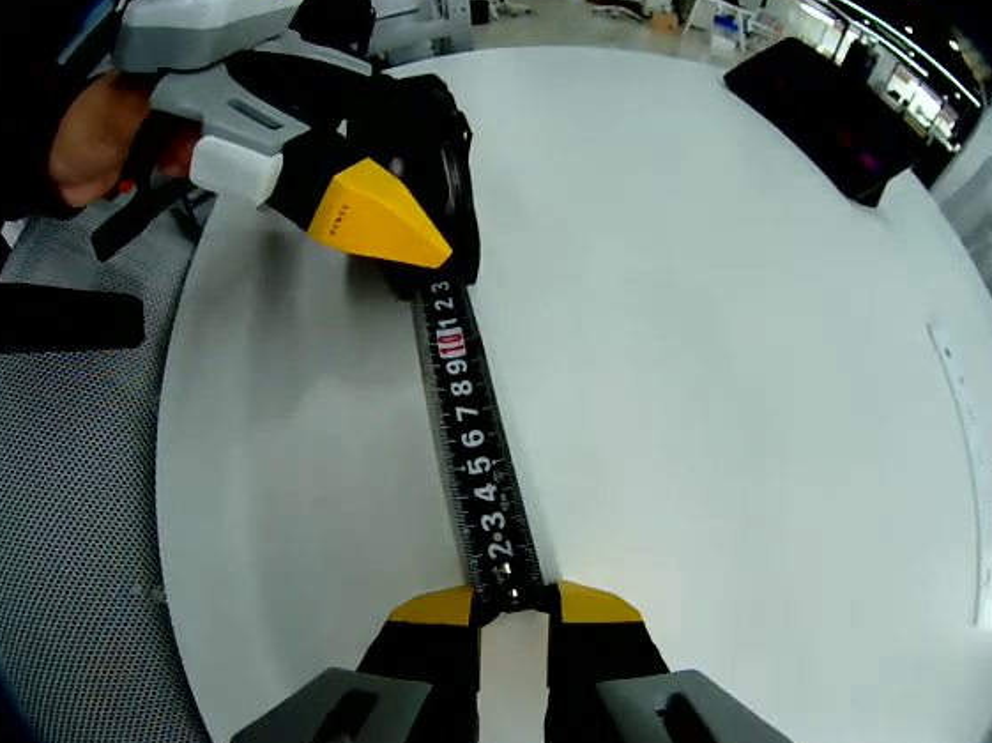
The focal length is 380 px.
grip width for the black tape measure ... 2.3 cm.
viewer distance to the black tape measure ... 11.8 cm.
